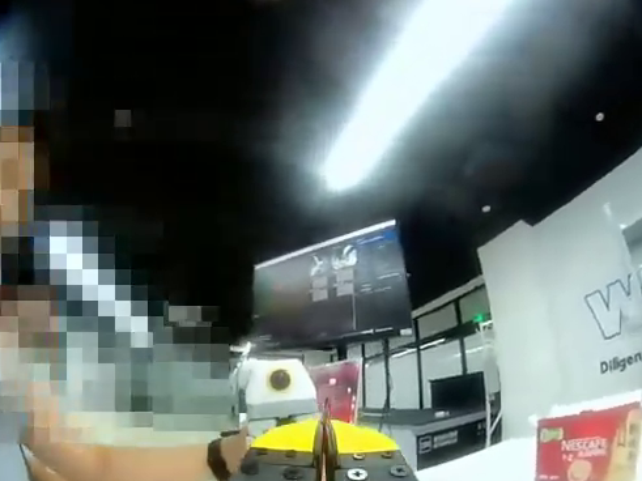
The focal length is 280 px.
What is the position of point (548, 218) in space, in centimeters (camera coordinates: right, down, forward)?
(239.7, -36.4, 221.2)

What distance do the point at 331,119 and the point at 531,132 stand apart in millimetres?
1593

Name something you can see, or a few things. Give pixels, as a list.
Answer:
- red box (587, 448)

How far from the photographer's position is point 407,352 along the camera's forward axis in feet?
14.304

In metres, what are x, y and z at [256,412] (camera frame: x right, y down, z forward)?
(-0.071, 0.180, 0.247)

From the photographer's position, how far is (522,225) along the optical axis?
2384mm

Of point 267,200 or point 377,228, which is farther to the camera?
point 267,200

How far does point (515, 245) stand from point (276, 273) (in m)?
2.613

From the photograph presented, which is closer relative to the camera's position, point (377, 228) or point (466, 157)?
point (377, 228)

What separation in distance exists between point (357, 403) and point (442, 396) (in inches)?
128.66

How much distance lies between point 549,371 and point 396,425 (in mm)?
1538

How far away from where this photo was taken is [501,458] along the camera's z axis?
0.533 m

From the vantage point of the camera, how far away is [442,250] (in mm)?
3018

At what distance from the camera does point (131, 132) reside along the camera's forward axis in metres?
1.743

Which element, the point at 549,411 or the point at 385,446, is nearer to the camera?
the point at 385,446

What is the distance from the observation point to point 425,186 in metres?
2.291

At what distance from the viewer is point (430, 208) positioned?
2.499 meters

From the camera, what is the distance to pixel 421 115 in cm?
175.5
